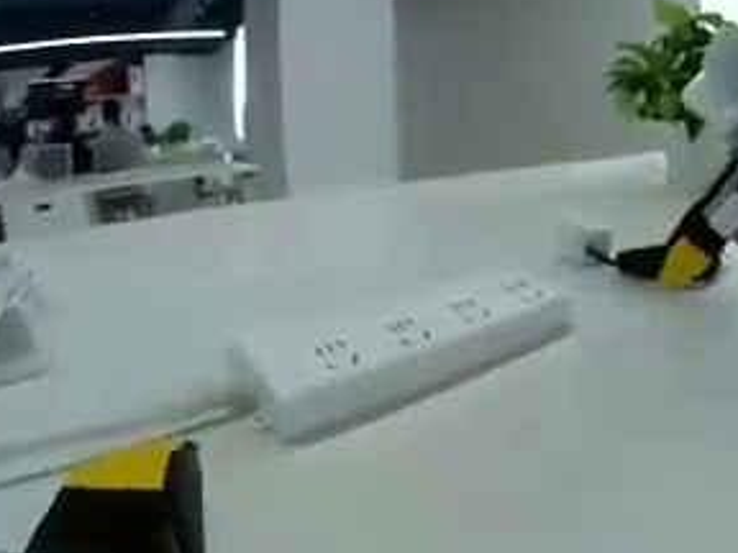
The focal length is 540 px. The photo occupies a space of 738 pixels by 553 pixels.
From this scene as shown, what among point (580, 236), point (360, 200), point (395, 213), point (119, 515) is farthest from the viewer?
point (360, 200)

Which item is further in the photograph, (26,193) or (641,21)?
(641,21)

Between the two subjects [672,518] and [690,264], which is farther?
[690,264]

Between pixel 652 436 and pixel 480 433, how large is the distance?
7.9 centimetres

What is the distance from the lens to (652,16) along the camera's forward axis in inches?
83.50

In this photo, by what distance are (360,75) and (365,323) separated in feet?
9.677

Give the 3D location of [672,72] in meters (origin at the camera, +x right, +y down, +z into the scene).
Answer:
(0.552, -0.368, 0.831)

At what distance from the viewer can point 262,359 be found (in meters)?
0.272

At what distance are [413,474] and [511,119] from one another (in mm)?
3167

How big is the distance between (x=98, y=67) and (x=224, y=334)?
520.0 centimetres

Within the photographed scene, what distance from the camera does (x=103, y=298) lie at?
1.626 ft

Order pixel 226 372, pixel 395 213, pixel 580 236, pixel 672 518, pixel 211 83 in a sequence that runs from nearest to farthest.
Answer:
pixel 672 518 < pixel 226 372 < pixel 580 236 < pixel 395 213 < pixel 211 83

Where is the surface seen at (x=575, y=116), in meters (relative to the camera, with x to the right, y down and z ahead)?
(1.107, -0.860, 2.686)

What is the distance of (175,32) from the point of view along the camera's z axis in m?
4.786

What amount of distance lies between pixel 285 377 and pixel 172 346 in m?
0.158

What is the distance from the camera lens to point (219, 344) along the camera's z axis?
37.7cm

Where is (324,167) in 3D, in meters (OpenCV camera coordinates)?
(-0.263, -0.608, 3.042)

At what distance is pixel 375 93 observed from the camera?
3.075 metres

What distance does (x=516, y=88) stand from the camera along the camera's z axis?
118.25 inches

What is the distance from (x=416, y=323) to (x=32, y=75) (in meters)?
5.442

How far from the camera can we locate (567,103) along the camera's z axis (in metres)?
2.706

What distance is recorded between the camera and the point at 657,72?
2.861 feet

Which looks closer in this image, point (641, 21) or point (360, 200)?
point (360, 200)
